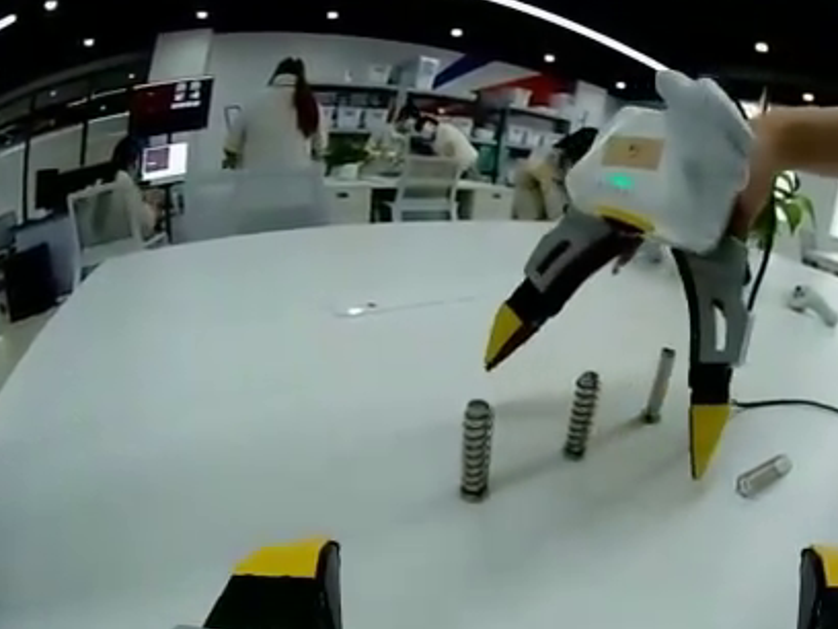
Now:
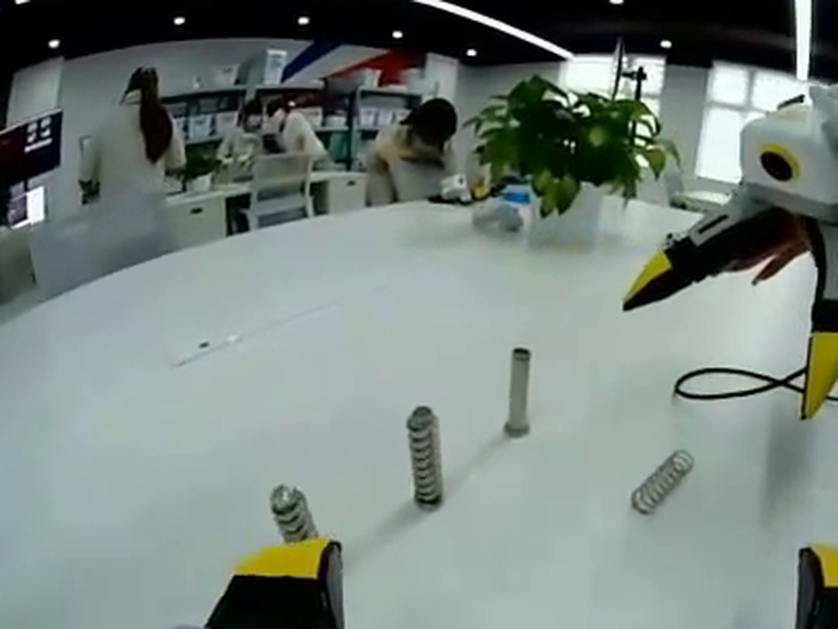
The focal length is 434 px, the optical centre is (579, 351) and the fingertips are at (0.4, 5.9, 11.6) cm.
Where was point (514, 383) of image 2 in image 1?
[658, 377]
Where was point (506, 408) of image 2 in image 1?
[646, 396]
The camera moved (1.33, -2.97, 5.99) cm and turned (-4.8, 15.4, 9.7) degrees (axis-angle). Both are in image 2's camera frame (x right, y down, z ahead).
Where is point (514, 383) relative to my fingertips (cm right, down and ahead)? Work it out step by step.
Same point in image 1: (658, 377)
Lens distortion: small
With the camera's turn undone = (658, 377) rotated by (4.8, -15.4, -9.7) degrees = (541, 337)
Disparity in y = 337 - 383 = -46 px
Pixels from centre = 337 - 351 = -14 px
Depth = (focal length · move down - pixels from centre · move ahead) / disparity = (434 · (-2.97) - (-14) · 5.99) / (-46) = (-1288.98 - (-83.86)) / (-46) = -1205.12 / (-46) = 26.2 cm
Right of the camera = (x - centre x) · depth / focal length = (514 - 579) · 26.2 / 434 = -3.9 cm
Down from the camera = (y - centre y) · depth / focal length = (383 - 351) · 26.2 / 434 = 1.9 cm
From the fingertips = (right, down, depth) - fingertips = (-3.9, 1.9, 26.2) - (0.4, 5.9, 11.6) = (-4.3, -4.0, 14.6) cm
Between the fingers? no
